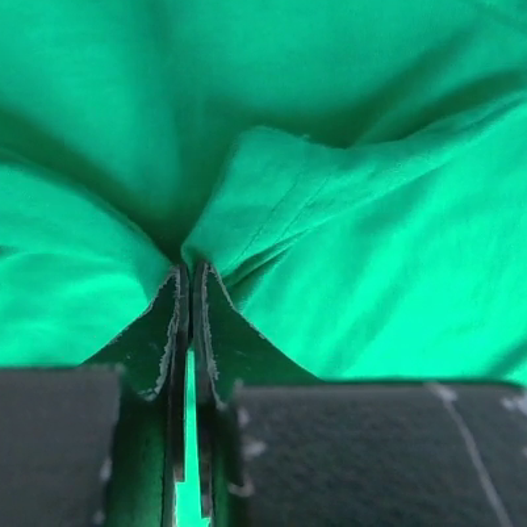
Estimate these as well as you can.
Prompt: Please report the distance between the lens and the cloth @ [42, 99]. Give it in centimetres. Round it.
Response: 14cm

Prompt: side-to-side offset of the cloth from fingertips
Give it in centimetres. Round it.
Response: 4cm left

